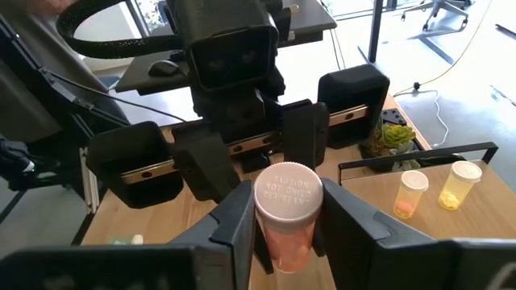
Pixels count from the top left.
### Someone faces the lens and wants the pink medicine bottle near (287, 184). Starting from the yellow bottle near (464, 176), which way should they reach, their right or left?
Right

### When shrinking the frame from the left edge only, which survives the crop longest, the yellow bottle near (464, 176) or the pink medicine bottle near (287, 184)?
The yellow bottle

